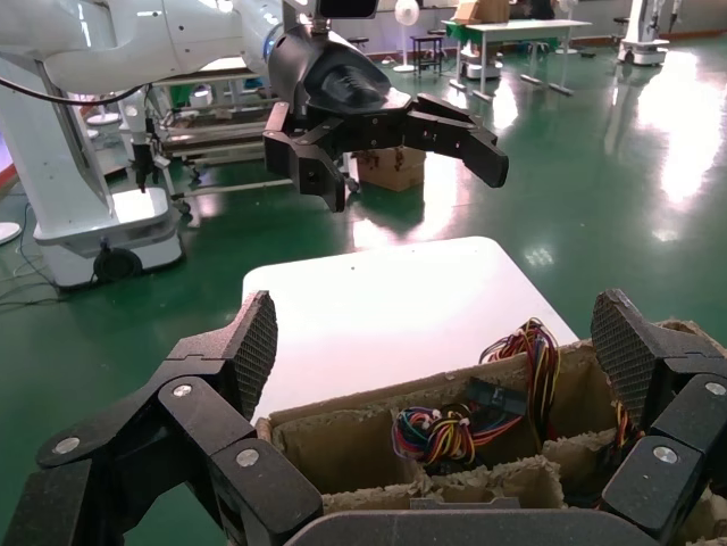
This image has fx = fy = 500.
Which sits in front relative to the camera, the box at pixel column 345, row 449 or the spot at pixel column 434, row 496?
Answer:
The spot at pixel column 434, row 496.
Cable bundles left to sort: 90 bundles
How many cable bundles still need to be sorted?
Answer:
90 bundles
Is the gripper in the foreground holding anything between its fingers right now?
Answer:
No, its fingers are open and nothing is gripped between them.
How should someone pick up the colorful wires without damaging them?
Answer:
Lift the whole bundle gently, without yanking.
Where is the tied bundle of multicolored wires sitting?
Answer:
It is inside a compartment of the divided cardboard box.
